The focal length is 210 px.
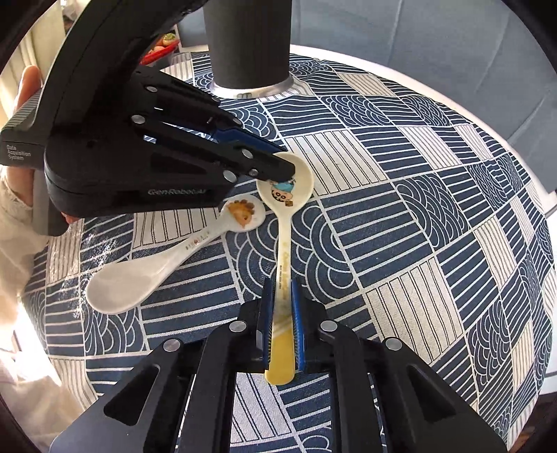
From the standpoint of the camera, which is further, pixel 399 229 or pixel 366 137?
pixel 366 137

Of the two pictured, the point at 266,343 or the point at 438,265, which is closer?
the point at 266,343

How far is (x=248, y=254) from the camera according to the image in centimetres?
14.1

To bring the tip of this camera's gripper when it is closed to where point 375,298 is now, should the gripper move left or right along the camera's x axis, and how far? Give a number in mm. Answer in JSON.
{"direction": "right", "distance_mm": 63}

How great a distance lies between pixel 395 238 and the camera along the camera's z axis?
0.146 meters

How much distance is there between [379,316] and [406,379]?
0.080 meters

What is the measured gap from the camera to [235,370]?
6.3 cm

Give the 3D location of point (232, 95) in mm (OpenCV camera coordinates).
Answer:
(-58, -172, 226)

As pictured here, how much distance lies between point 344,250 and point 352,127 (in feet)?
0.476

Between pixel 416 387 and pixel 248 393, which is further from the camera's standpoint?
pixel 248 393

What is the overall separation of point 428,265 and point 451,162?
16.1 centimetres

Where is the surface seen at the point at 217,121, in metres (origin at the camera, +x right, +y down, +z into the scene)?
(-0.040, -0.073, 0.125)

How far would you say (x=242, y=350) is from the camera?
7.0 centimetres

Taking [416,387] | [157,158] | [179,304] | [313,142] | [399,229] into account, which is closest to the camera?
[416,387]

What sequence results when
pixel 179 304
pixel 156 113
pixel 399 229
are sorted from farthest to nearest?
pixel 399 229
pixel 179 304
pixel 156 113

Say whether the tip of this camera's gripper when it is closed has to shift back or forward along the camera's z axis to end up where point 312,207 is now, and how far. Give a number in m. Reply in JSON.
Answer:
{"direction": "forward", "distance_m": 0.027}

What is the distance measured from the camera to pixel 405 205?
0.524ft

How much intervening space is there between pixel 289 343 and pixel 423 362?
0.069 meters

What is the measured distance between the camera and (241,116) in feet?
0.681

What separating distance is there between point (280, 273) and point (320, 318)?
0.138 feet

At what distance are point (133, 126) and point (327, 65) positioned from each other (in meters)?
0.356

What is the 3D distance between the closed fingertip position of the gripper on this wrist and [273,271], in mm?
14

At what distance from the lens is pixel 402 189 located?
0.167 meters

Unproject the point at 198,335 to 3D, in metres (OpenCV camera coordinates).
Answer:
(-0.049, 0.065, 0.116)

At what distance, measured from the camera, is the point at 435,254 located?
0.139 meters

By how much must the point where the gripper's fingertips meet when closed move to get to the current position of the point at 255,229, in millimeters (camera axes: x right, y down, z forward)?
(-17, -38, 20)

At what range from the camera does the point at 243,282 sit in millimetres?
133
